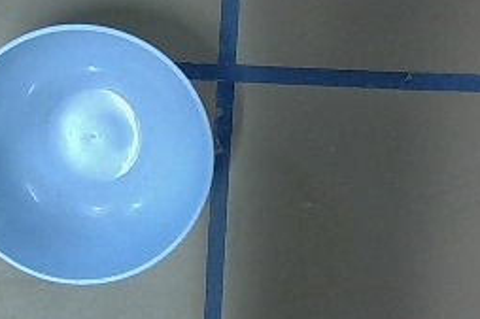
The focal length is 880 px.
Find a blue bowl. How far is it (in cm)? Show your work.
Position in the image: (80, 134)
Edge pixels: (80, 25), (80, 284)
Apparent size = 284 - 25 = 259 px
Real size: about 13.2 cm
Distance from the camera = focal length * real size / apparent size = 880 * 13.2 / 259 = 44.8 cm
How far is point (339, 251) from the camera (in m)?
0.506
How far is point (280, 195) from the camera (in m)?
0.502
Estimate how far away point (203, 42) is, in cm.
49.0
